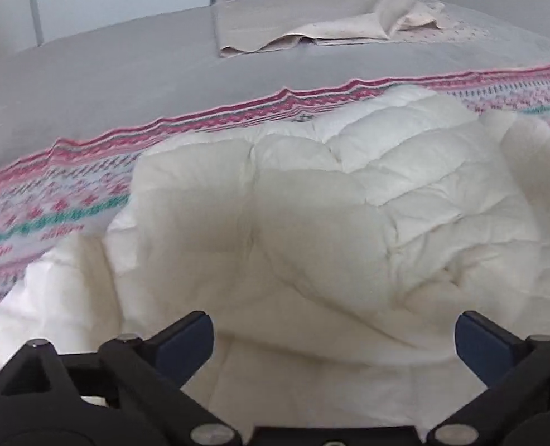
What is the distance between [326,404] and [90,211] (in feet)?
0.803

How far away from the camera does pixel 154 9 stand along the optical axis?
169.7cm

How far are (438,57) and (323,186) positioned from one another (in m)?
0.489

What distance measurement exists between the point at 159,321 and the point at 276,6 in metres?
0.959

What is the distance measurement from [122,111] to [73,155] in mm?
109

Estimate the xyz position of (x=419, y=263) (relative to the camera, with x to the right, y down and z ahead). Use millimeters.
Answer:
(74, 21, 204)

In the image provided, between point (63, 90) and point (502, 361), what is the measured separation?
27.78 inches

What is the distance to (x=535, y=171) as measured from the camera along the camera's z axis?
0.280m

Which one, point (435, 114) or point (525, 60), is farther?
point (525, 60)

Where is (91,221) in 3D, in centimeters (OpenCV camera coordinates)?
(-14.4, -0.1, 30.2)

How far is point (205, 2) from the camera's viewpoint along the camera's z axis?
5.753 ft

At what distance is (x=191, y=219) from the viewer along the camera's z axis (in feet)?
0.702

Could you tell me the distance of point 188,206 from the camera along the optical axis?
217 mm

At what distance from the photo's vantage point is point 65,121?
0.488m

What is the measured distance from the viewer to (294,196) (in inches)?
9.07

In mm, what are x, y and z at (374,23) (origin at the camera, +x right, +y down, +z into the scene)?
(172, -363, 673)

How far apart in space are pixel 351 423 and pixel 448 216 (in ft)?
0.428

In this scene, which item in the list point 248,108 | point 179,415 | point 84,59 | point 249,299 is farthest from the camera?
point 84,59

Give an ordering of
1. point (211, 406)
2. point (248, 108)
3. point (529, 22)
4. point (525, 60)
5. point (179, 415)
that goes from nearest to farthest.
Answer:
point (179, 415)
point (211, 406)
point (248, 108)
point (525, 60)
point (529, 22)

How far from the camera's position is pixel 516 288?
19.4cm

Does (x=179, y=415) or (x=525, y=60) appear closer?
(x=179, y=415)

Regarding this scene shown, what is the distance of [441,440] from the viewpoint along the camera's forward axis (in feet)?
0.181

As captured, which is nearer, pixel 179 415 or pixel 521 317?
pixel 179 415
